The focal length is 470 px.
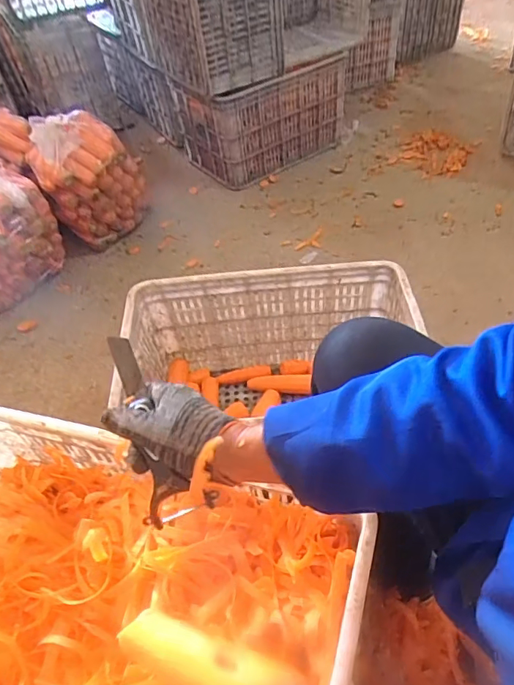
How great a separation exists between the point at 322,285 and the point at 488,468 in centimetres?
66.5

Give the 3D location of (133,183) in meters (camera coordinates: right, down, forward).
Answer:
(-0.364, -0.466, 1.574)

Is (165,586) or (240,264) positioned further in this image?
(240,264)

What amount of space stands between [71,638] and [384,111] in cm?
242.8

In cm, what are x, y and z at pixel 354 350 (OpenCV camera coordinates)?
(10.8, 1.1, 51.4)

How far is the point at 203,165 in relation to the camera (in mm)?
1946

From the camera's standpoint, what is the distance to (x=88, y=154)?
4.794 feet

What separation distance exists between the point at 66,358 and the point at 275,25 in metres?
1.341

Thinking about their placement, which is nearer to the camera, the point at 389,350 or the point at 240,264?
the point at 389,350

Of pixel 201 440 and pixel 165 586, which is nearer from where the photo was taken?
pixel 201 440

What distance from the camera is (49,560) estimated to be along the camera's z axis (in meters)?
0.645

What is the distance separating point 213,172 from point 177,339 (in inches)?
41.28

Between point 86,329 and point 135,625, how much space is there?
1.082 m

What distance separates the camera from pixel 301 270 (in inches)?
37.15

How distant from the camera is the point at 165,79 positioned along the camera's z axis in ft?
6.326

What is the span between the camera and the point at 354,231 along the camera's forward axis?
1525mm

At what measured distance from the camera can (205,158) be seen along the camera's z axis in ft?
6.262

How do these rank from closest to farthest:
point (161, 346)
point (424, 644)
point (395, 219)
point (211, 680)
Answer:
point (211, 680) < point (424, 644) < point (161, 346) < point (395, 219)

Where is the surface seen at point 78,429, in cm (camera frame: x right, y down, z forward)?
(-25.2, 13.1, 69.5)

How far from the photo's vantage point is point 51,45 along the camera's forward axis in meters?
2.111

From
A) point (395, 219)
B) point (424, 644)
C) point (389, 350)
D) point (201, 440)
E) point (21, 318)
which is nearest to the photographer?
point (201, 440)

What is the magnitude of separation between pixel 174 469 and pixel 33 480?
0.402 m

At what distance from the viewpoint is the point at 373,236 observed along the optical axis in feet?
4.880
